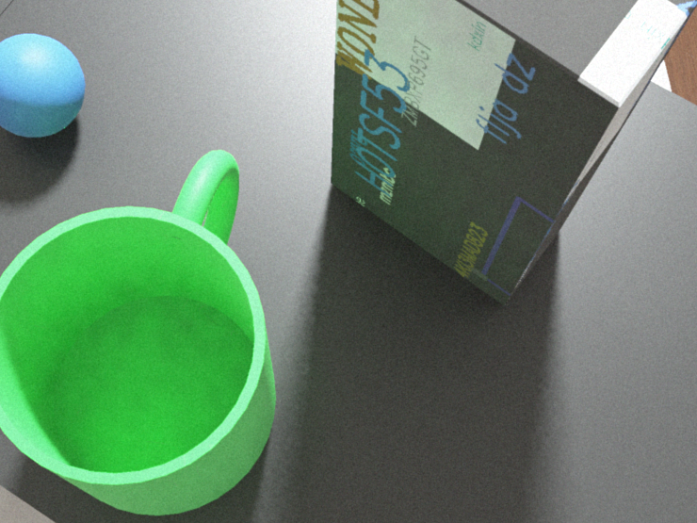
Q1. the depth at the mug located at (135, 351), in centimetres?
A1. ~39.3 centimetres

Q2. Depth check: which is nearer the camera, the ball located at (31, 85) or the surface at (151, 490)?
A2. the surface at (151, 490)

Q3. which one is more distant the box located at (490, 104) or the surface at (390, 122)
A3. the surface at (390, 122)

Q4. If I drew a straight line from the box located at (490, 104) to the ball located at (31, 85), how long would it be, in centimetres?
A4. ~18.4 centimetres

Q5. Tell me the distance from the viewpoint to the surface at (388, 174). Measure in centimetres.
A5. ~37.5 centimetres

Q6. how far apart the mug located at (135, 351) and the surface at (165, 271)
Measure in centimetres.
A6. ~3.8 centimetres

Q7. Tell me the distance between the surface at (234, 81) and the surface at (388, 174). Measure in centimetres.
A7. ~9.3 centimetres

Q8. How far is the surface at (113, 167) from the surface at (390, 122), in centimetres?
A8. ~13.2 centimetres

